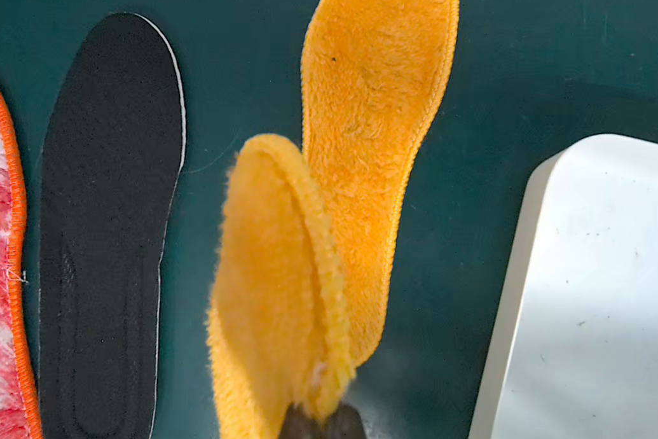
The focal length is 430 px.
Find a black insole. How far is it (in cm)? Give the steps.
Location: (117, 130)
Endpoints: (41, 238), (162, 252)
Size in the image = sqrt((162 - 41)^2 + (252 - 238)^2) = 122 px
True size: about 7.0 cm
Depth = focal length * true size / size in the image = 430 * 7.0 / 122 = 24.7 cm
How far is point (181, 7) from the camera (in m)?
0.241
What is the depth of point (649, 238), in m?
0.227
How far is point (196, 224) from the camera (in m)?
0.241
